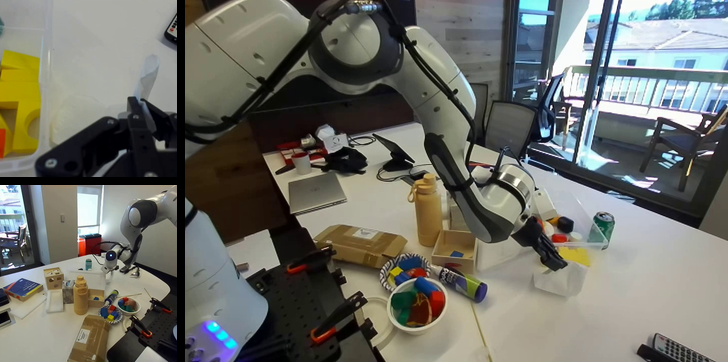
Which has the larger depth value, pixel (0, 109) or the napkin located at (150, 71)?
Pixel (0, 109).
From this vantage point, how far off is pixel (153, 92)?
Depth: 30.6 centimeters.
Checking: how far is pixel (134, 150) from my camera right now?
Estimated at 8.5 centimeters.
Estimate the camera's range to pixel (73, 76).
Maybe 31.0 centimeters.
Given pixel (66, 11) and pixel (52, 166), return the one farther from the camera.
Pixel (66, 11) is farther.
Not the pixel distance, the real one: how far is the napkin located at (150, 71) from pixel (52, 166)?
They're about 12.1 centimeters apart.
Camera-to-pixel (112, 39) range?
I'd say 35.6 centimeters.
